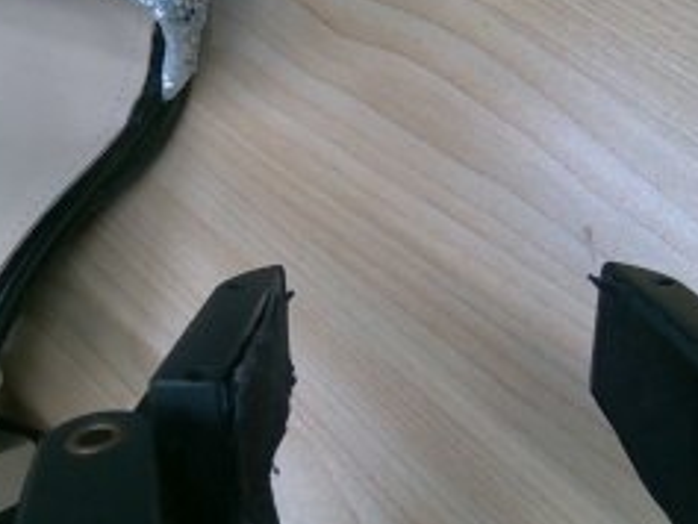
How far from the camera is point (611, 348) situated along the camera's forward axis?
97mm

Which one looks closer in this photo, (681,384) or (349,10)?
(681,384)

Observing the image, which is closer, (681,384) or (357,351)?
(681,384)

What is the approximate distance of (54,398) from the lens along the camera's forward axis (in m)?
0.185

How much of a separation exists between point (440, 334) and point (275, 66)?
9.4 cm

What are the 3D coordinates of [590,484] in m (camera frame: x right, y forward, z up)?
(0.063, 0.161, -0.058)

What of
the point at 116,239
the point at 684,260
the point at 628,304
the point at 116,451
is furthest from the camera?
the point at 116,239

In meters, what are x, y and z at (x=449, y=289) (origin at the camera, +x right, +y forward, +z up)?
(0.028, 0.175, -0.008)

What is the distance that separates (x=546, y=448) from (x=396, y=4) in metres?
0.135

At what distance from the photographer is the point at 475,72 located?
186mm

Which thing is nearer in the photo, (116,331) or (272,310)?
(272,310)

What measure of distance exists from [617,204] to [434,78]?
64 mm

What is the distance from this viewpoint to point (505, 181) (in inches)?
7.03

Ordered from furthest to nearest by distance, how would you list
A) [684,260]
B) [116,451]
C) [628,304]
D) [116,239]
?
[116,239]
[684,260]
[628,304]
[116,451]

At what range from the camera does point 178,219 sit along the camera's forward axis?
0.189 meters

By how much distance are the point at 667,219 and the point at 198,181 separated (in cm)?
13.3

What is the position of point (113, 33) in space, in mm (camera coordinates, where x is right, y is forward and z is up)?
(-66, 185, 64)

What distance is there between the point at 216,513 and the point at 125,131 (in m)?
0.131

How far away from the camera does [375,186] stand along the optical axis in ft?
0.601

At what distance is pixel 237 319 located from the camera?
8.6 cm

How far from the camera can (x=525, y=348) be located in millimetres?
169

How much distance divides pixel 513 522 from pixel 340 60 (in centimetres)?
13.9

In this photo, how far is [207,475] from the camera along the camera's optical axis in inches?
2.84
